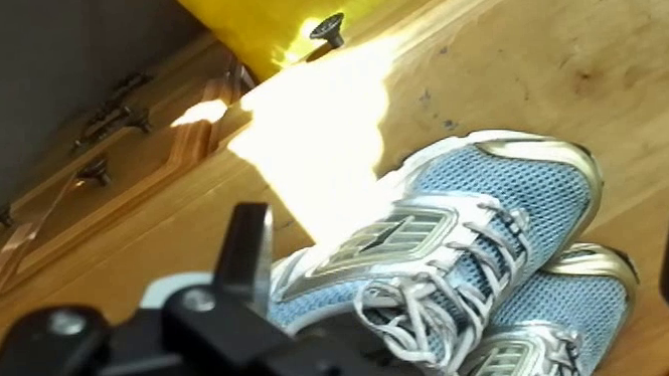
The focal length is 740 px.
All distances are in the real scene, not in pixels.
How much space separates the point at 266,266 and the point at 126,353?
0.141ft

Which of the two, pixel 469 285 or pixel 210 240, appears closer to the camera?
pixel 469 285

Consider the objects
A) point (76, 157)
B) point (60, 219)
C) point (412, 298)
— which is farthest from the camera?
point (76, 157)

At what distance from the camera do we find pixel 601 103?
0.48 m

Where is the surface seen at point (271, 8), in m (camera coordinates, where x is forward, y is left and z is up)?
(0.682, 0.059, 0.168)

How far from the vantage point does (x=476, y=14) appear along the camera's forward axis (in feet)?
1.48

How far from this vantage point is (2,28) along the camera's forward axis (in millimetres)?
1155

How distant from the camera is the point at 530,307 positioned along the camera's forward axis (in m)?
0.48

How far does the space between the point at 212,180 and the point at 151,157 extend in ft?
0.38

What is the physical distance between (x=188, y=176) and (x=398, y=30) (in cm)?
16.8

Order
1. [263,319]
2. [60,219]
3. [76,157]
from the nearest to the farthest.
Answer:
[263,319] → [60,219] → [76,157]

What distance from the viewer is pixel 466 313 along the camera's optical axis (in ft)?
1.31

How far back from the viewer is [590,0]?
1.489 feet

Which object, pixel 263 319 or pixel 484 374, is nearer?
pixel 263 319

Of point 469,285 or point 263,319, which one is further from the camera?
point 469,285

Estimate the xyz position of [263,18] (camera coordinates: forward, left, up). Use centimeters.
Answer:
(69.2, 6.8, 16.1)

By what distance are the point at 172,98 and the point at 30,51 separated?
0.50m

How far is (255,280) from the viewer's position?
0.13m

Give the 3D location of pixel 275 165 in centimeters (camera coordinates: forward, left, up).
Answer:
(48.1, 3.9, 1.5)

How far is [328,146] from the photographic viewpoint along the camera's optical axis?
18.84 inches

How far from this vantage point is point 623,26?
0.46 m

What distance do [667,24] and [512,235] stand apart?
0.17m

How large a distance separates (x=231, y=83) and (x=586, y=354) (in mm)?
434
